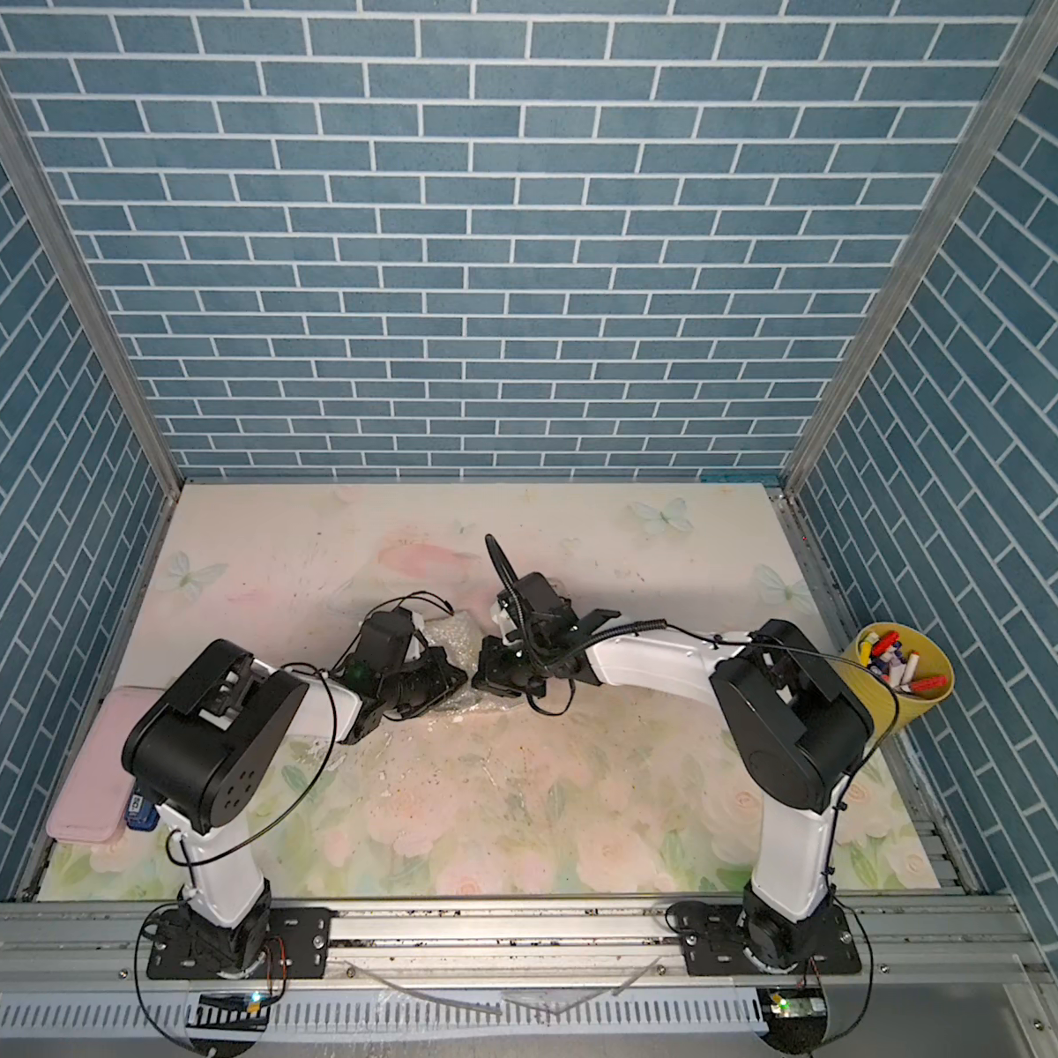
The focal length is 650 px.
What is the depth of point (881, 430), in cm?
102.3
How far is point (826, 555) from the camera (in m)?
1.182
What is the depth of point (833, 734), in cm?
52.1
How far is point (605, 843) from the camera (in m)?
0.831
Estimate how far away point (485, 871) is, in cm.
80.8
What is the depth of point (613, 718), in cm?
94.0
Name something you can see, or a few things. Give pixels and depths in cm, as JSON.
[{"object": "aluminium front rail", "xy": [13, 942], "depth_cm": 76.1}]
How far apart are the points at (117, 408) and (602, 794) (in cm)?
97.3
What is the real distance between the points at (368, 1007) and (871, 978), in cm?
54.6
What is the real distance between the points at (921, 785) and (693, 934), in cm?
44.1
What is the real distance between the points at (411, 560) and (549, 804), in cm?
45.9
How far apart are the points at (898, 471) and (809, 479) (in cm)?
25.6
